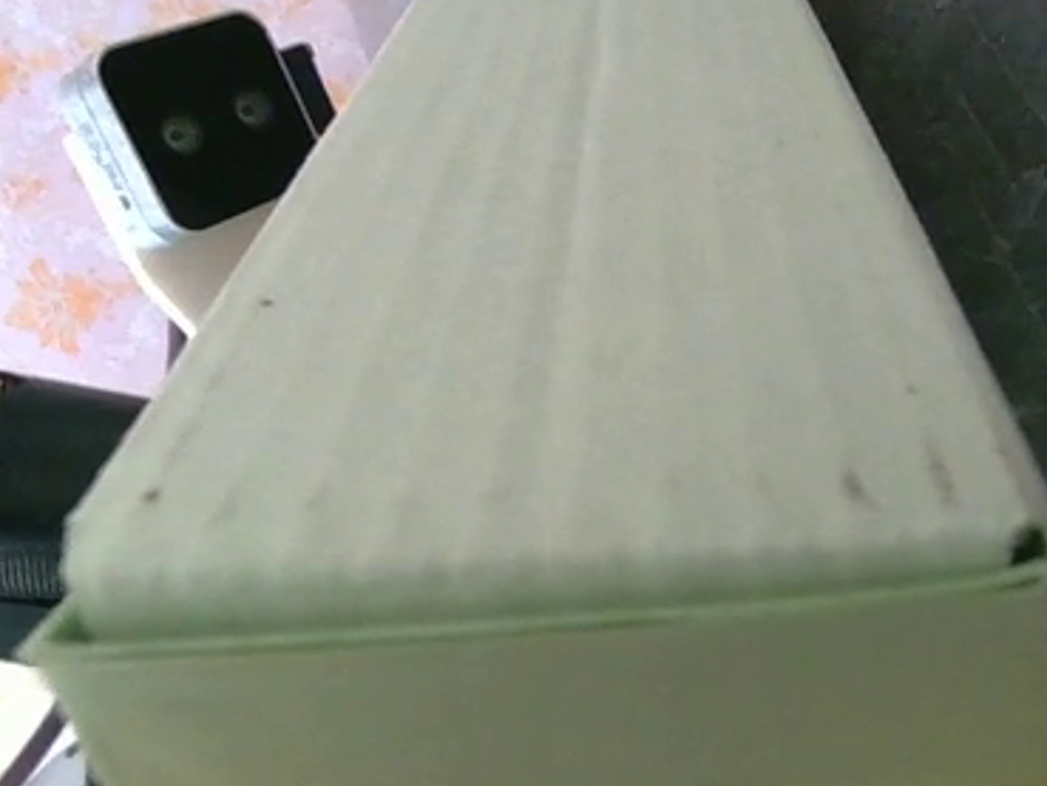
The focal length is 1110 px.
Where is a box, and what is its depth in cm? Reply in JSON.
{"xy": [557, 651], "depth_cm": 4.6}
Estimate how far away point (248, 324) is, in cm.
6.3
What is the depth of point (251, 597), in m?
0.046
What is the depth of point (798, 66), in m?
0.093
